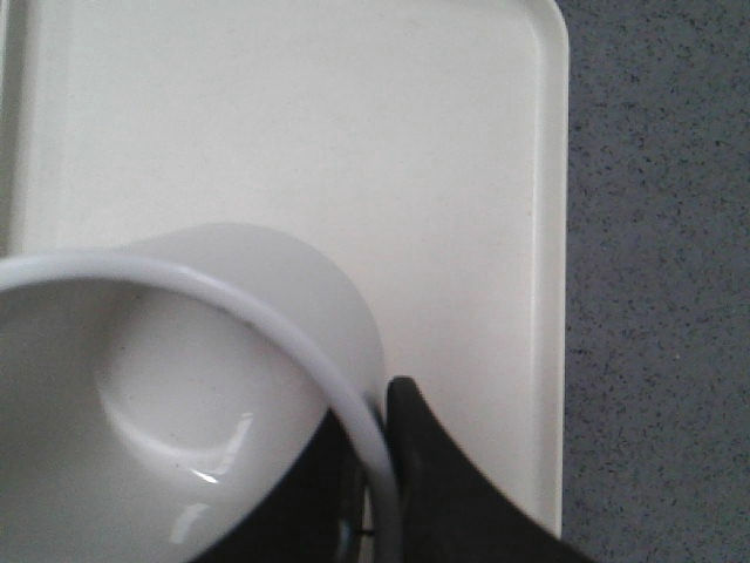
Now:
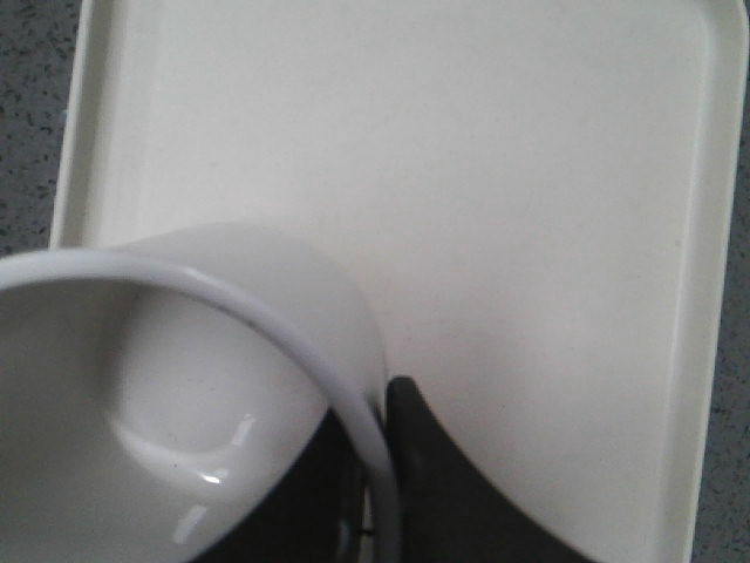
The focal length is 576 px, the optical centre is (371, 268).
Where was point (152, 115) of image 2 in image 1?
[65, 130]
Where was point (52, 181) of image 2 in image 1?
out of view
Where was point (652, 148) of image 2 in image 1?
[500, 136]
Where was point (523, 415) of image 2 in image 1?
[412, 367]
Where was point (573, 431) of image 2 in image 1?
[456, 377]
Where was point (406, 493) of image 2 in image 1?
on the gripper
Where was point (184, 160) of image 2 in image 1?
[95, 167]
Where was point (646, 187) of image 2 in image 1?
[498, 168]
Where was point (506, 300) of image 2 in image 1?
[389, 270]
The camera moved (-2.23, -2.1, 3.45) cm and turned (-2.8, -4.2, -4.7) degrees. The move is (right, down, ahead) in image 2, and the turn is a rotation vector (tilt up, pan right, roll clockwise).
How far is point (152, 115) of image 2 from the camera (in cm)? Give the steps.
Match in image 1: (65, 130)
Lens distortion: small
With the camera's turn undone = (65, 130) rotated by (2.8, 4.2, 4.7) degrees = (126, 83)
Shift in y = 83 - 115 = -32 px
Pixels from centre = 83 - 268 = -185 px
Depth = (focal length * move down - pixels from centre * move ahead) / shift = (576 * (-2.1) - (-185) * 3.45) / (-32) = (-1209.6 - (-638.25)) / (-32) = -571.35 / (-32) = 17.9 cm
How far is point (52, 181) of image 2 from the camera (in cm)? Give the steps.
Match in image 1: out of view, so can't triangulate
Estimated depth ≈ 17.7 cm
